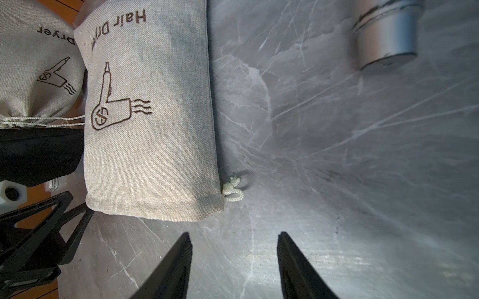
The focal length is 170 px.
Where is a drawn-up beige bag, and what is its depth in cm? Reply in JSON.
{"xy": [152, 167], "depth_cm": 14.8}
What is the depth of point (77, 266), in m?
0.406
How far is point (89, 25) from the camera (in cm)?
19.0
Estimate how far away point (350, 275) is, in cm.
12.0
